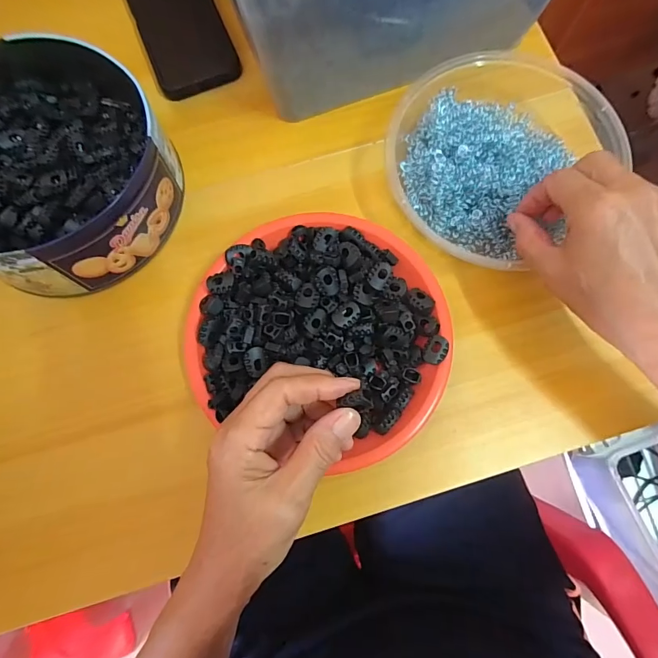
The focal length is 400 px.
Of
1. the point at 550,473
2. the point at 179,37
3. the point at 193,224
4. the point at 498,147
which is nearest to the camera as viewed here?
the point at 498,147

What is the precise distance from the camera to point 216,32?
1.323ft

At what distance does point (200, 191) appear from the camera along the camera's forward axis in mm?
365

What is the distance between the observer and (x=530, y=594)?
0.37 meters

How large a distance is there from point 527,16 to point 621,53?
84.0 cm

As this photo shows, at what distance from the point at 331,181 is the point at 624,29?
1.00 m

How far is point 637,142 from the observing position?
1.03 meters

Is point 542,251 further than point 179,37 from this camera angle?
No

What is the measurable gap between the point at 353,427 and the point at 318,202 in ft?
0.71

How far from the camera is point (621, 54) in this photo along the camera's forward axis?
0.93m

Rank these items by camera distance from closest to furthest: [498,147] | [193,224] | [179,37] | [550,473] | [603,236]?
1. [603,236]
2. [498,147]
3. [193,224]
4. [179,37]
5. [550,473]

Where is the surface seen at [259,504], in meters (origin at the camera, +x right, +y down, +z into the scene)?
(-0.037, 0.092, 0.211)

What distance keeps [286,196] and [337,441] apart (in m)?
0.24

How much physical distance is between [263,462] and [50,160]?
0.922 ft

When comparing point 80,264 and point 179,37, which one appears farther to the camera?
point 179,37

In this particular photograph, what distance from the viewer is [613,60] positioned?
94.9cm

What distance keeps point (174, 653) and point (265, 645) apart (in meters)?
0.20

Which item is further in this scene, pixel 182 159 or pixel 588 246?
pixel 182 159

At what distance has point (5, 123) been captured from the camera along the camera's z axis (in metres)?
0.32

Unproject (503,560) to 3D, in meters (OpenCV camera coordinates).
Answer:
(0.166, 0.220, 0.382)

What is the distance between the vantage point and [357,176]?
36.1cm

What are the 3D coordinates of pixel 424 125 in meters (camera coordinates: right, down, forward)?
(0.079, -0.167, 0.332)

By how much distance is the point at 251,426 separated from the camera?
215 mm
